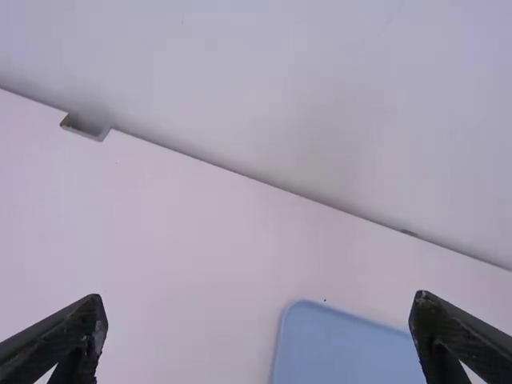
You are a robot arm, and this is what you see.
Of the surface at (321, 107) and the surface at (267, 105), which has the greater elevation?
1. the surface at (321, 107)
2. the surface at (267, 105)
1
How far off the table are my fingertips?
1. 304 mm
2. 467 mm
1
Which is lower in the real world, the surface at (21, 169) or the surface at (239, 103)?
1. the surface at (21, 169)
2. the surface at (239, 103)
1
